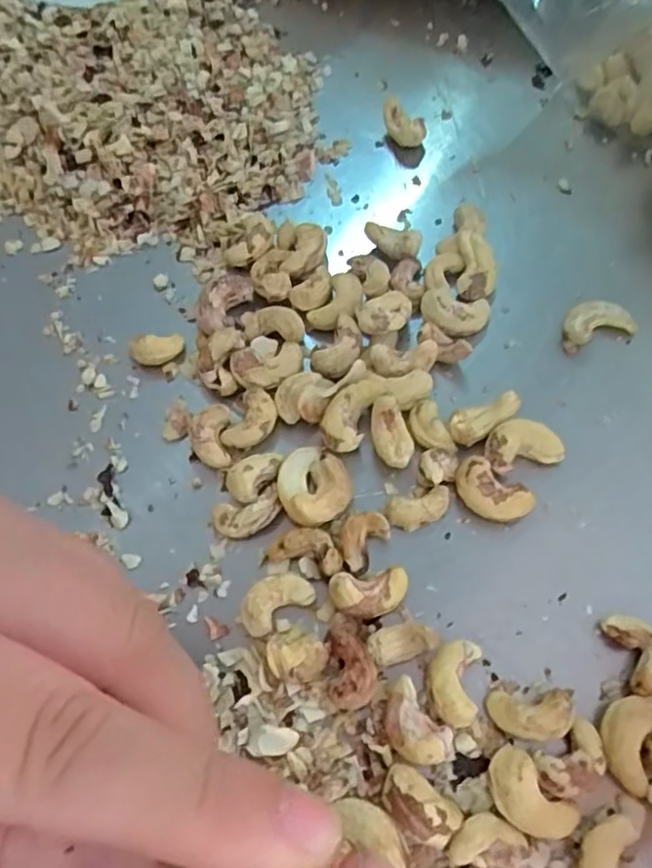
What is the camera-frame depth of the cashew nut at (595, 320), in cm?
25.4
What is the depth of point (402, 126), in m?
0.293
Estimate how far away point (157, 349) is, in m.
0.251
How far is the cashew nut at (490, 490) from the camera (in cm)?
22.2
